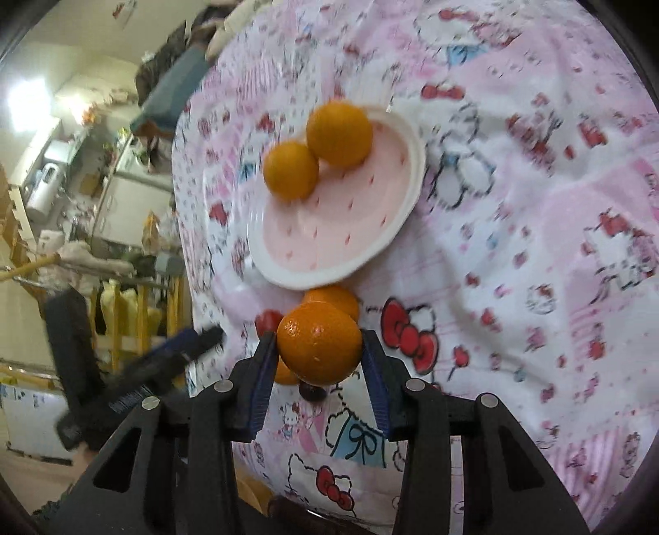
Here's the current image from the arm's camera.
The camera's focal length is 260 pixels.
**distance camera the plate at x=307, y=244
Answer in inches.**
9.7 inches

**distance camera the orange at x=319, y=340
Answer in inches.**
4.1 inches

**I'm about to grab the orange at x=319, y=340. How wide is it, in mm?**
40 millimetres

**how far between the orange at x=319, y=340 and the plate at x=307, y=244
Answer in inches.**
6.0 inches

